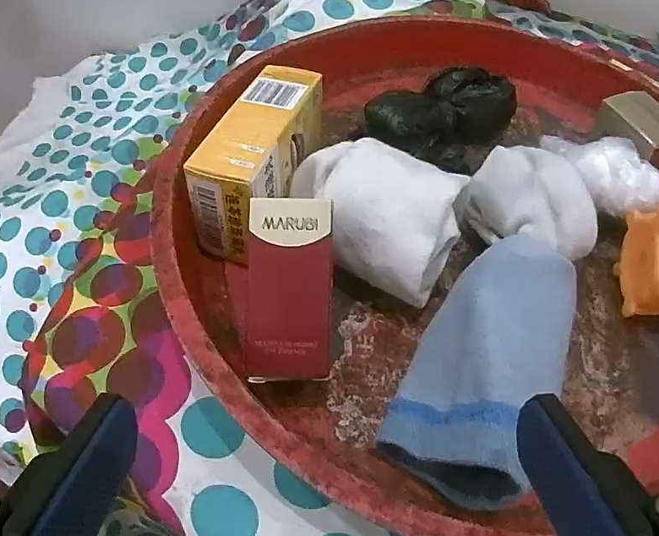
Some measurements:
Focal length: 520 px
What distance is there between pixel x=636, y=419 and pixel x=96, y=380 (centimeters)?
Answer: 22.4 cm.
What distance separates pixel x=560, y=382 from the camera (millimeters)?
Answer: 163 mm.
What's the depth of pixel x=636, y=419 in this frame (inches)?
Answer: 7.2 in.
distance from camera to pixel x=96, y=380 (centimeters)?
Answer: 19.4 cm.
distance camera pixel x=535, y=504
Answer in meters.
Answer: 0.164 m.
